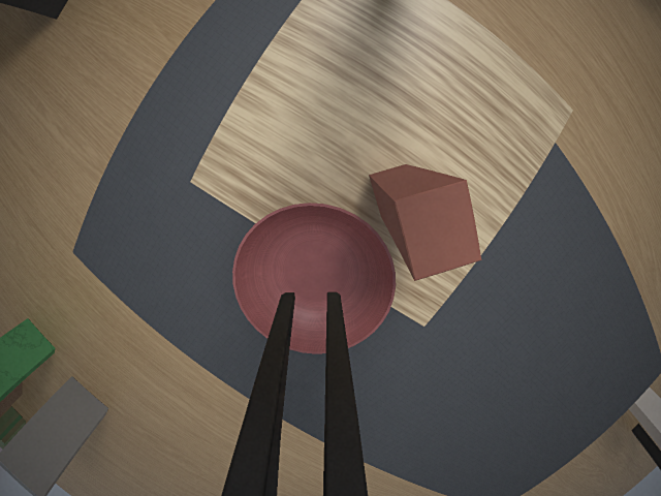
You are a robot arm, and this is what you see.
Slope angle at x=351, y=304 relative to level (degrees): 35°
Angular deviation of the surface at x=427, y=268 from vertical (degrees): 90°
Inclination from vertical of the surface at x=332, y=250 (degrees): 89°
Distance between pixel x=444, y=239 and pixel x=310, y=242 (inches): 8.7 inches
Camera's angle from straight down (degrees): 17°
